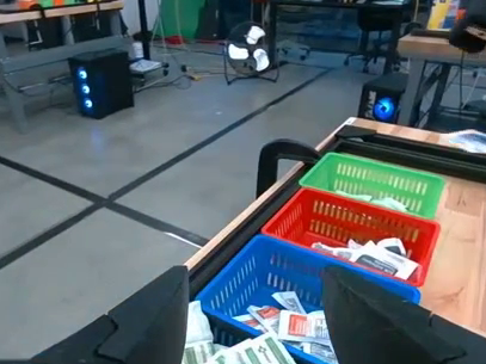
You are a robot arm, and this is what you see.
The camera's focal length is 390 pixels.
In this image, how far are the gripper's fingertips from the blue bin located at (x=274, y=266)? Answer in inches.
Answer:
approx. 11.0 inches
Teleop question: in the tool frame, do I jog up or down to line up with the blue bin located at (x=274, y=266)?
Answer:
down
